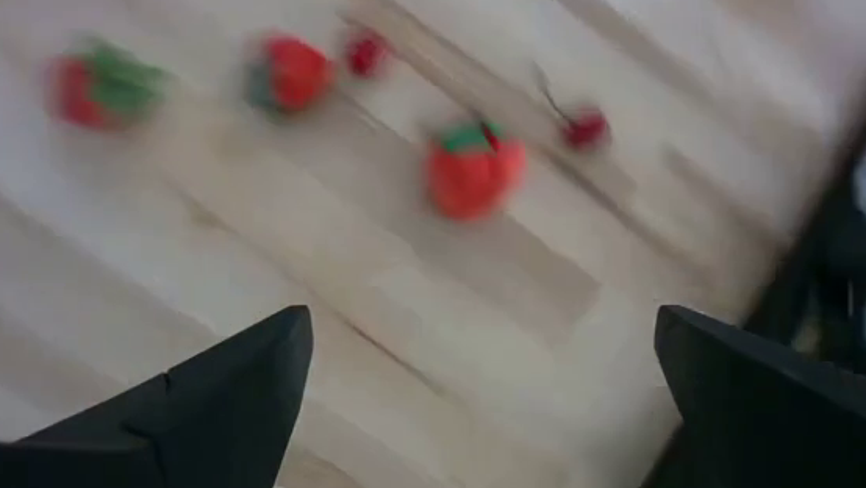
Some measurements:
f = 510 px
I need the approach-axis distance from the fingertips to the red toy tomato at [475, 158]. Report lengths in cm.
Approx. 13.7 cm.

